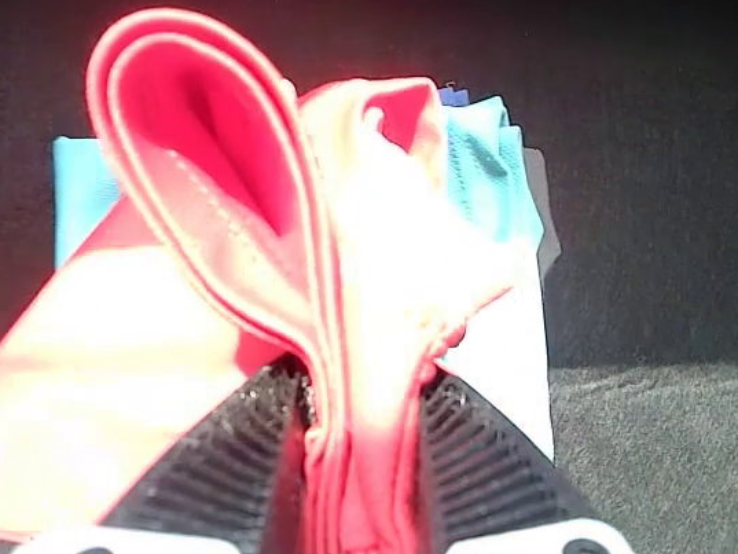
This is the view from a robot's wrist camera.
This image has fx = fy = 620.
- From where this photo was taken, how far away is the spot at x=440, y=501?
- 0.090 m
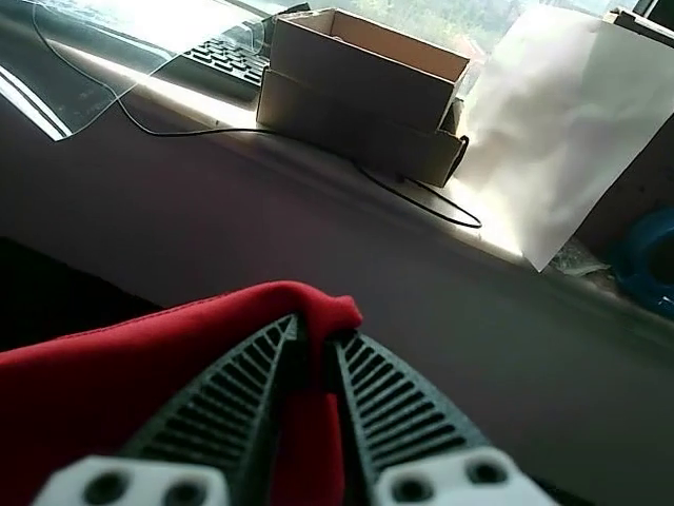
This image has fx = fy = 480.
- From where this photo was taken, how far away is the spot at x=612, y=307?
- 0.476 m
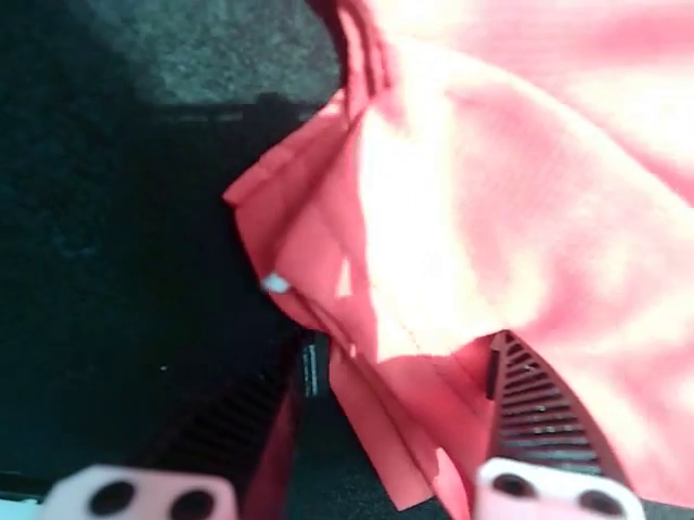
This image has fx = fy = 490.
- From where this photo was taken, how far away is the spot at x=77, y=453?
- 0.170 m
